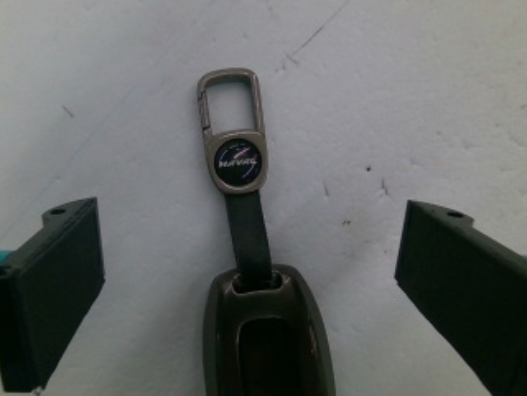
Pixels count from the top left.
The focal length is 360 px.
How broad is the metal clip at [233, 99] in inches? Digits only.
0.8
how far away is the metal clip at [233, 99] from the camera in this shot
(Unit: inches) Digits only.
5.0
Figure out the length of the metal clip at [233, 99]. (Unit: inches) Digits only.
1.7
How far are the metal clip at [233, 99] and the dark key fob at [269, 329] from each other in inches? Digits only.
3.0
